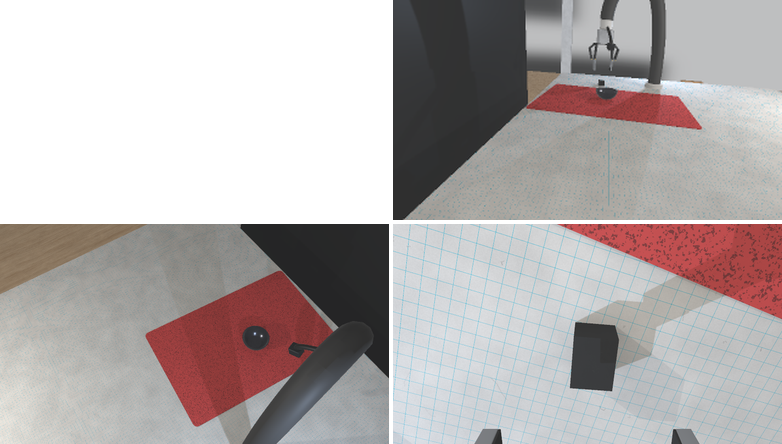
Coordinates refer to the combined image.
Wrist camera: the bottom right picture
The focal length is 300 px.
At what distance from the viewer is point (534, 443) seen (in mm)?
229

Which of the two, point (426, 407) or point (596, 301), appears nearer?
point (596, 301)

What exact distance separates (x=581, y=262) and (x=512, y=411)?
0.119 meters

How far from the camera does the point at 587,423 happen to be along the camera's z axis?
223 millimetres

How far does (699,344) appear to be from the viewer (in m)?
0.201

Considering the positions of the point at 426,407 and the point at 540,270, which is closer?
the point at 540,270

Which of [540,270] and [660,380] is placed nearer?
[540,270]

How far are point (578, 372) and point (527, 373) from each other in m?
0.047

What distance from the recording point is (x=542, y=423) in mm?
223

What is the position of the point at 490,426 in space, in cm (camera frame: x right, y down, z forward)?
(-7.2, 7.0, 22.4)

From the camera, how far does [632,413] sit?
220 mm

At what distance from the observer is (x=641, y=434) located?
227 mm

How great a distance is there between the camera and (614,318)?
0.194 metres

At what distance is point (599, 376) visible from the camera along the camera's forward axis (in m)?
0.180

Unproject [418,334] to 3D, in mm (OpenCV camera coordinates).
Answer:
(-112, 0, 197)

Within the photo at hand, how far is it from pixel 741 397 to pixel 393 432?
0.259 meters

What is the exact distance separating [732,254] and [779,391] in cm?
10.9

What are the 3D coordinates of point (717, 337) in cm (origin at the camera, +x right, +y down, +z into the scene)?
(8.7, 0.2, 19.9)

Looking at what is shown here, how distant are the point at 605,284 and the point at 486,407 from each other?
4.90 inches

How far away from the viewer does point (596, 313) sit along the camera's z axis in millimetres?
193

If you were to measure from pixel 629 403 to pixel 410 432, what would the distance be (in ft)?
0.545
